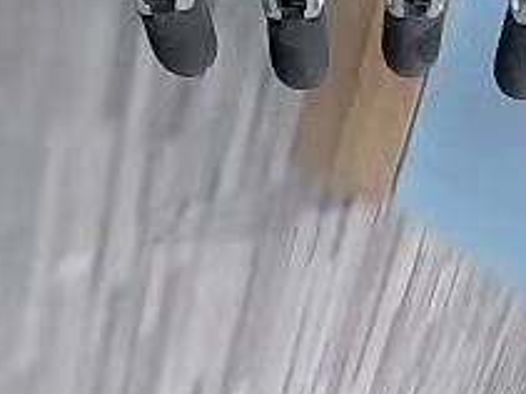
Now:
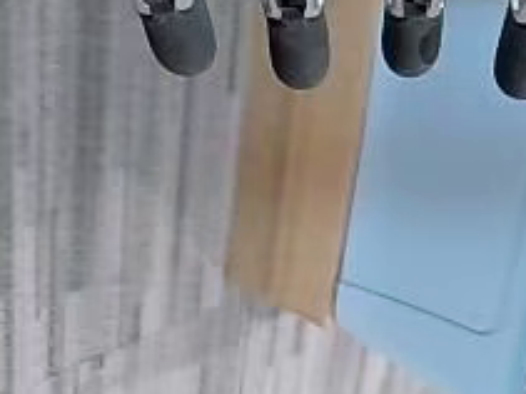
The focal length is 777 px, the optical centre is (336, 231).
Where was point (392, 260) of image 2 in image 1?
[462, 137]
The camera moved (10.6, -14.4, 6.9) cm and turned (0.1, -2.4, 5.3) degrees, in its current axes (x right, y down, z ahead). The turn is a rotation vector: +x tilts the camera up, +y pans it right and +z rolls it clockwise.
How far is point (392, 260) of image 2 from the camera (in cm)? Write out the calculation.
Match in image 1: (462, 137)
Lens distortion: small
Corrected for the turn = (462, 137) rotated by (-0.1, 2.4, -5.3) degrees = (486, 125)
Shift in y = 125 − 260 = -135 px
Pixels from centre = 125 − 231 = -106 px
Depth = (focal length × move down − pixels from centre × move ahead) ÷ shift = (777 × (-14.4) − (-106) × 6.9) ÷ (-135) = (-11188.8 − (-731.4)) ÷ (-135) = -10457.4 ÷ (-135) = 77.5 cm
